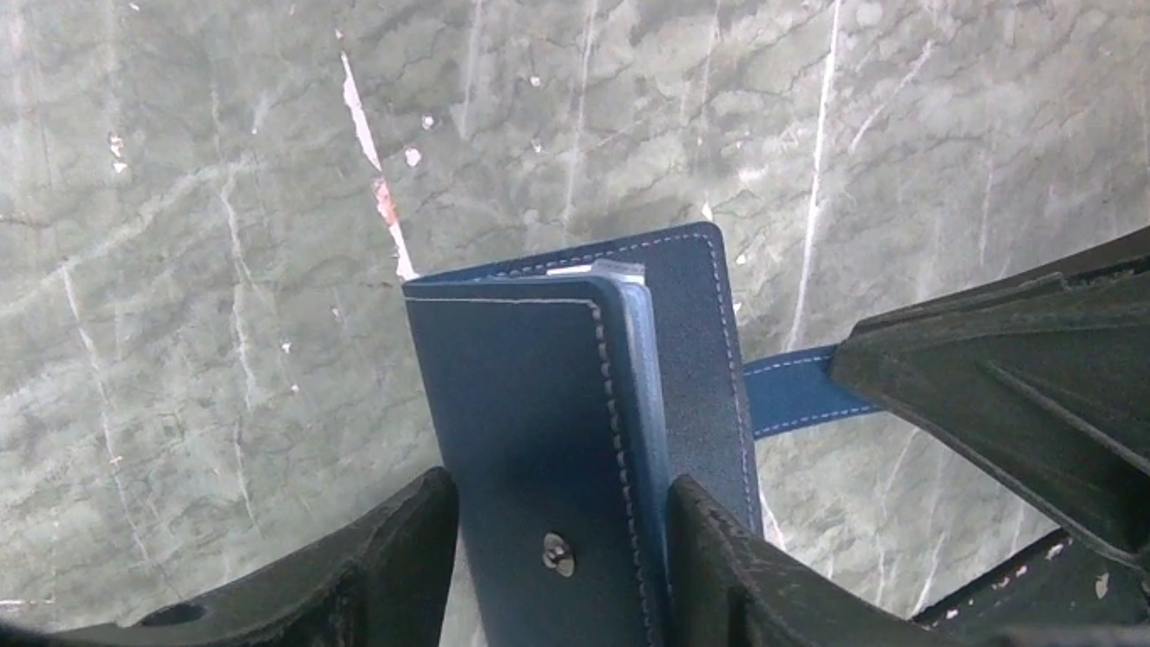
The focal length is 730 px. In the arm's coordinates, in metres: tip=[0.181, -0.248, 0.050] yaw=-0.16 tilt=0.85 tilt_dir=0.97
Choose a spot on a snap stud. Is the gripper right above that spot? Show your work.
Snap stud: at (556, 556)
Spot straight below the gripper: (559, 485)
Offset right in the image ≈ -0.004 m
Offset up in the image ≈ -0.013 m
Image right, in the arm's axes = (cos(yaw), sin(yaw)) = (cos(-0.16), sin(-0.16)) = (0.987, -0.159)
Image up, in the arm's axes = (-sin(yaw), cos(yaw)) = (0.159, 0.987)
Move = offset right × image right + offset up × image up = -0.004 × (0.987, -0.159) + (-0.013) × (0.159, 0.987) = (-0.006, -0.012) m
New position = tip + move = (0.181, -0.248) + (-0.006, -0.012) = (0.175, -0.260) m
Distance to move = √((-0.006)² + (-0.012)²) = 0.013 m
Lined up (within 0.02 m)? 0.013 < 0.02, so yes
